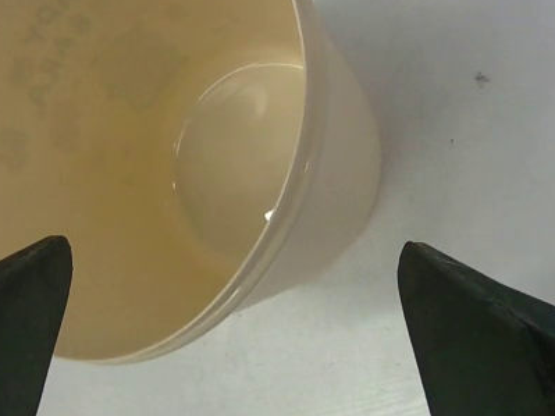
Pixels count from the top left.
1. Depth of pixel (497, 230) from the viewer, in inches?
approx. 16 in
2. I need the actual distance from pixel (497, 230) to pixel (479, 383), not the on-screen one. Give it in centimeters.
approx. 33 cm
